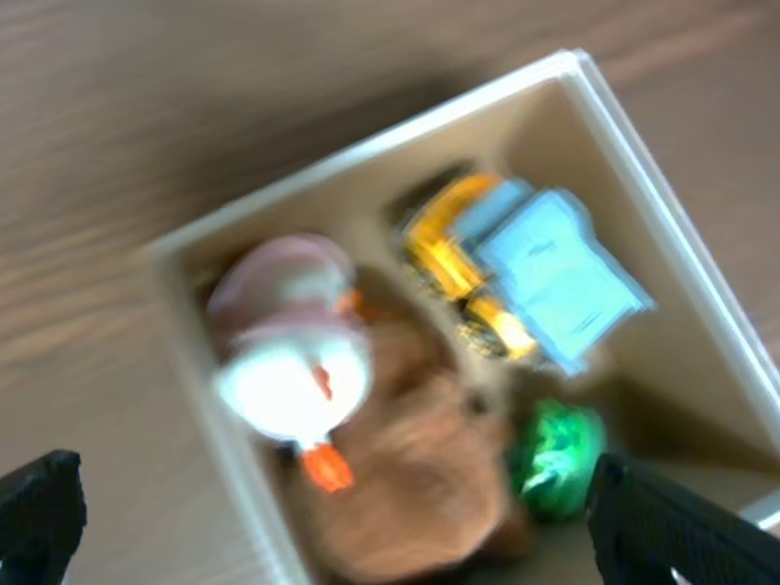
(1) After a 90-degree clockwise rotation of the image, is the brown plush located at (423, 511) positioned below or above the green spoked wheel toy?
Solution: Above
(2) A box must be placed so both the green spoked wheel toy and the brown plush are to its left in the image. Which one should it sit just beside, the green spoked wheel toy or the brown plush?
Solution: The green spoked wheel toy
